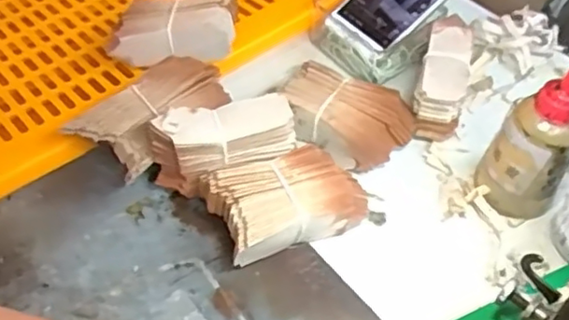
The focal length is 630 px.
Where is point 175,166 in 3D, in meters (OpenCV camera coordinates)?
(-0.087, 0.005, 0.503)

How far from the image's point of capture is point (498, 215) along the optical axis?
0.53 m

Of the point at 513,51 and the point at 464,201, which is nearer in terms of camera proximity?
the point at 464,201

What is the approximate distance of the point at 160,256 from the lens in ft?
1.65

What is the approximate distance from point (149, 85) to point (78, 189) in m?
0.11

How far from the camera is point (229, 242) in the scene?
1.660 feet

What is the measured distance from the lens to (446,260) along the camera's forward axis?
0.51 m

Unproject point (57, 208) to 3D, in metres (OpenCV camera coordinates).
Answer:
(-0.191, 0.041, 0.529)

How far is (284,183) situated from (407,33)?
21.1cm

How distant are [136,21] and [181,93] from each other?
0.338 feet

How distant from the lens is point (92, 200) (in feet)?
1.75

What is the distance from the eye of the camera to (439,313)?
0.48 meters

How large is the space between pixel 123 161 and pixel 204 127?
3.08 inches

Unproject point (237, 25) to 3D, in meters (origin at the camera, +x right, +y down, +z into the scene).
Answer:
(-0.047, -0.133, 0.640)

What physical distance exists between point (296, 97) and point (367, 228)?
129mm

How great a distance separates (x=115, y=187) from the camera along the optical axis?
0.54 metres

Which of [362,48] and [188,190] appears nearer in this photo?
[188,190]

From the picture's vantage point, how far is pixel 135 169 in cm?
51.0

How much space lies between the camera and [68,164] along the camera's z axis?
0.54 metres

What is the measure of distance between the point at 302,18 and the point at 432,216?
9.60 inches
